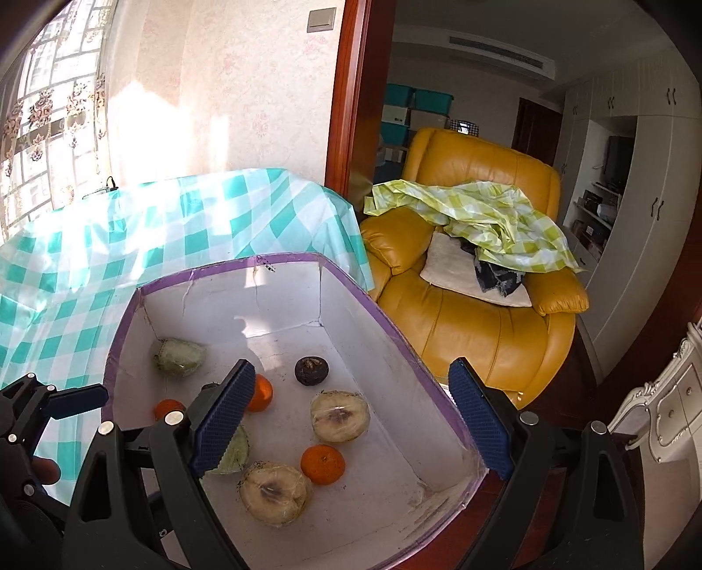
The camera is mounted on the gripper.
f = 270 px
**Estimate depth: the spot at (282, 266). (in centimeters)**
32.9 centimeters

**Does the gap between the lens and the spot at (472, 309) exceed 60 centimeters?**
Yes

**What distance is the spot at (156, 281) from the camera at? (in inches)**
9.8 inches

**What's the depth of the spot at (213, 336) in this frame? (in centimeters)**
32.5 centimeters

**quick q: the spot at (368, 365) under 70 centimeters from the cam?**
Yes

